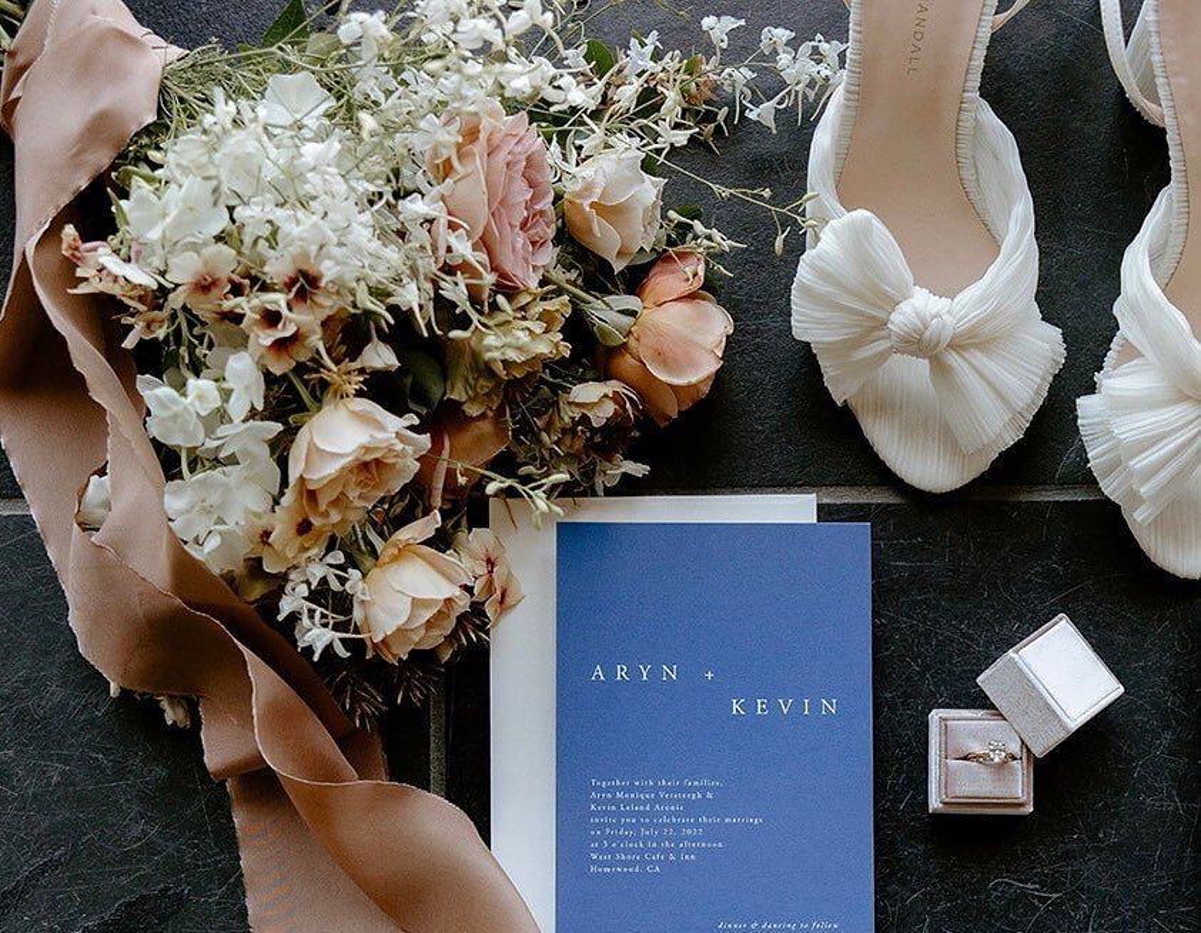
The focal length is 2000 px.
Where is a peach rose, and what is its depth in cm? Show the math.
Location: (502, 194)
Edges: (481, 109), (524, 287)
Apparent size = √((524 − 481)² + (287 − 109)²) = 183 px
True size ≈ 6.8 cm
Depth = focal length × true size / apparent size = 2000 × 6.8 / 183 = 74.3 cm
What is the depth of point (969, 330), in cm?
82.1
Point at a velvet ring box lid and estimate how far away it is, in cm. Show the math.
Location: (1050, 685)
Edges: (1002, 712), (1097, 656)
Apparent size = √((1097 − 1002)² + (712 − 656)²) = 110 px
True size ≈ 4.5 cm
Depth = focal length × true size / apparent size = 2000 × 4.5 / 110 = 81.8 cm
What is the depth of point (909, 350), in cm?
82.4
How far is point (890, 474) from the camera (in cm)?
85.4
